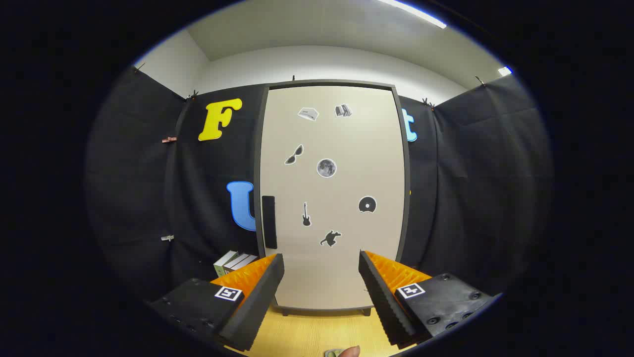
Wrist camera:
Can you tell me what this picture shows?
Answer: A fisheye view past two orange and black gripper jaws shows a pale, dark-framed panel with stickers on it, standing in front of black curtains hung with colorful letters.
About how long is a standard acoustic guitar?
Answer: A standard acoustic guitar is about one meter long, or roughly 40 inches.
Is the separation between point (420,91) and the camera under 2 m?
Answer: Yep.
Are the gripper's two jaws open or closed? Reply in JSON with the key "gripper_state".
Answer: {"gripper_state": "open"}
